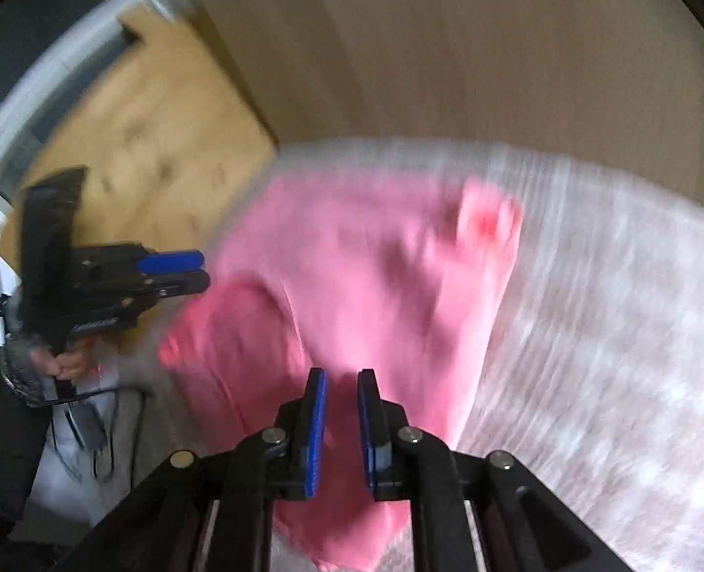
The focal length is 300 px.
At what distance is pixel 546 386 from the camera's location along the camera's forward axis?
12.0 cm

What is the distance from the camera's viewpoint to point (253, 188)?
15.25 inches

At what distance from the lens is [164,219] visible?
323 mm

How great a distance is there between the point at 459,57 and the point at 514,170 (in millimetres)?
94

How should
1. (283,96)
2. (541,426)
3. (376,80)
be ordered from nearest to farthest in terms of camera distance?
(541,426) → (376,80) → (283,96)

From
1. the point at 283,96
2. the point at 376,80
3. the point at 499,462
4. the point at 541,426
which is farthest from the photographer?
the point at 283,96

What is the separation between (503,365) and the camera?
137mm

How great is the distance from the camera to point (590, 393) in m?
0.105

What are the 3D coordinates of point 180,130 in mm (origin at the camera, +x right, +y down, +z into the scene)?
(-218, -205, 305)

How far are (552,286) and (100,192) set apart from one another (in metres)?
0.448

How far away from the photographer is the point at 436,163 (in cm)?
23.2

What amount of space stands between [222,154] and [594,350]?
43.5 centimetres

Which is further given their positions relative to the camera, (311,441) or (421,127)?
(421,127)

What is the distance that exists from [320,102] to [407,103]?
107 mm

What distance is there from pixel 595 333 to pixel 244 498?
16.6cm

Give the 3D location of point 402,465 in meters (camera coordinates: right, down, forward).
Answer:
(0.014, 0.047, 0.068)

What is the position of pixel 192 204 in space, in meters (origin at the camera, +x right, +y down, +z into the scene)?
(-0.206, -0.108, 0.342)

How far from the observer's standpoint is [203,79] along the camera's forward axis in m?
0.298

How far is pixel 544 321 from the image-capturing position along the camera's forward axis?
13.6 cm

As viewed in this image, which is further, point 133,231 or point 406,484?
point 133,231

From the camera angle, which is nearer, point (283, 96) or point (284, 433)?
point (284, 433)

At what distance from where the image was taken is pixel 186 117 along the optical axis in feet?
0.997

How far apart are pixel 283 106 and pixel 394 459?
0.370m
